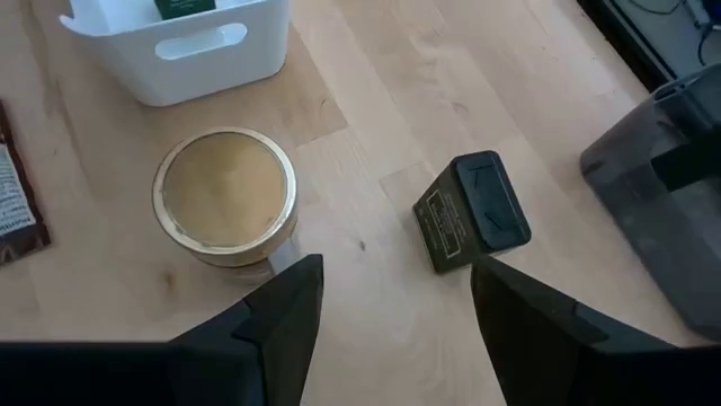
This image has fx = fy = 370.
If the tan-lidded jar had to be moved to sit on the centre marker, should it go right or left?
Right.
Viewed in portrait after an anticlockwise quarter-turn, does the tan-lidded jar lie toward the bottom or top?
Bottom.
